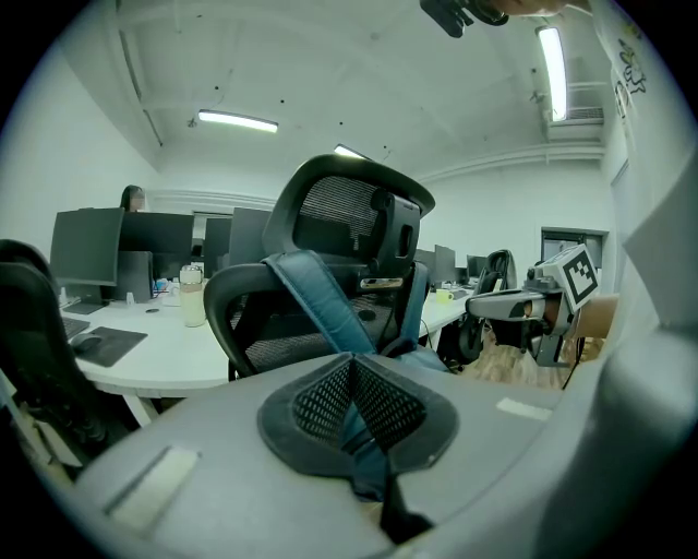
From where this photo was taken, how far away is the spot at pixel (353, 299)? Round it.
From the lens, the spot at pixel (353, 299) is about 10 in away.
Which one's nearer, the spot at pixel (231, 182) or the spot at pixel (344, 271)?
Looking at the spot at pixel (231, 182) and the spot at pixel (344, 271), what sits nearer the lens is the spot at pixel (344, 271).
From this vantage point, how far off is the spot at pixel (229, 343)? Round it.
The range from the camera to the spot at pixel (229, 343) is 8 in.
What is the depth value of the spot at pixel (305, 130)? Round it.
The spot at pixel (305, 130) is at a depth of 87 in.
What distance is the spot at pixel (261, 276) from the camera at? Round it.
The spot at pixel (261, 276) has a depth from the camera of 8 in.
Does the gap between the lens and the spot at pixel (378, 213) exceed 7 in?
yes
